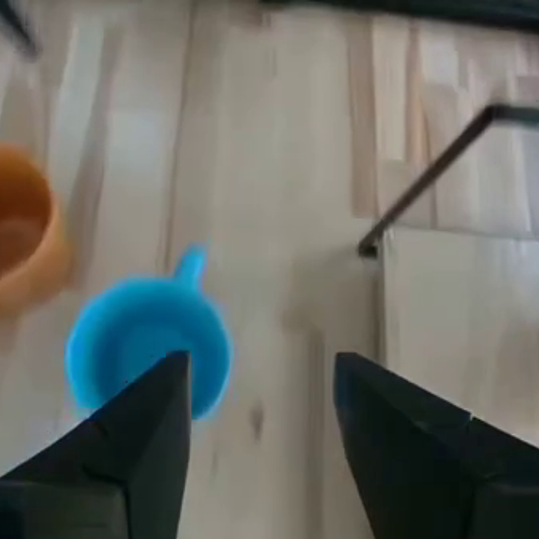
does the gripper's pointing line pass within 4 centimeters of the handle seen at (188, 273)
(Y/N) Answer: N
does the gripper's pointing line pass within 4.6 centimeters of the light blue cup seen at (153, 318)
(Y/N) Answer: N
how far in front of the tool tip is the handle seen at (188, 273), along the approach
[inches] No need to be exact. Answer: 7 inches more.
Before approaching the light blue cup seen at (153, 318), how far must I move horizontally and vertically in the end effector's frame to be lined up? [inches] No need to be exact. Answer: Move the gripper 2 inches to the left and 3 inches down.
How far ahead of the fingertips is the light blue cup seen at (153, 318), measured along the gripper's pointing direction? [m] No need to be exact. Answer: Looks like 0.22 meters.
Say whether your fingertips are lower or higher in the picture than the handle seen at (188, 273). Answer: In the picture, the fingertips appear lower than the handle seen at (188, 273).
